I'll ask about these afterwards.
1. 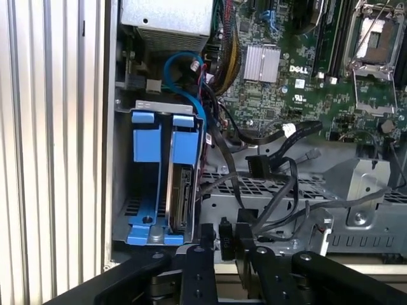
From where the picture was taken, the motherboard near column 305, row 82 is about 0.341 metres away.
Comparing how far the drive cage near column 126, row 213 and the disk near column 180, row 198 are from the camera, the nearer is the disk.
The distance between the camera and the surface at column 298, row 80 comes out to 0.339 metres.
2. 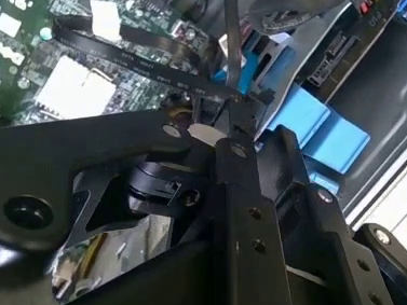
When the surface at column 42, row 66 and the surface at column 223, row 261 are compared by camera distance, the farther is the surface at column 42, row 66.
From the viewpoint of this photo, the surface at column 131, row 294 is 0.070 metres away.
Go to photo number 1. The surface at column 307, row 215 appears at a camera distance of 0.239 metres.
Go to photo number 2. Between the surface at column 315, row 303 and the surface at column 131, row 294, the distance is 0.037 metres.
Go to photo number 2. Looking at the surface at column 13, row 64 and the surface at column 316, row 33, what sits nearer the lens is the surface at column 316, row 33.
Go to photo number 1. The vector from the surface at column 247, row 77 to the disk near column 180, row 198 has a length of 0.189 metres.
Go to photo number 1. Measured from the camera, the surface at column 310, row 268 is 0.096 metres away.
